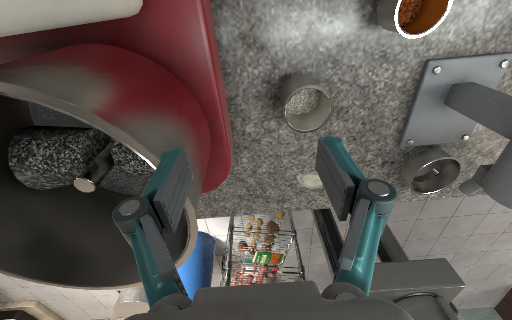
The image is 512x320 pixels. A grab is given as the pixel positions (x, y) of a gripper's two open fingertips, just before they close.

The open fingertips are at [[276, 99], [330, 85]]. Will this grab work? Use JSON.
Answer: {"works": true}

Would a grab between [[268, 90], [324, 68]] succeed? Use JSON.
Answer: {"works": false, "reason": "slips"}

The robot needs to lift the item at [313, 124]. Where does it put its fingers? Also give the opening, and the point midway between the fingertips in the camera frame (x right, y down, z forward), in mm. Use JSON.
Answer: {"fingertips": [[277, 108], [322, 80]], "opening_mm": 90, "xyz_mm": [77, -116, 402]}

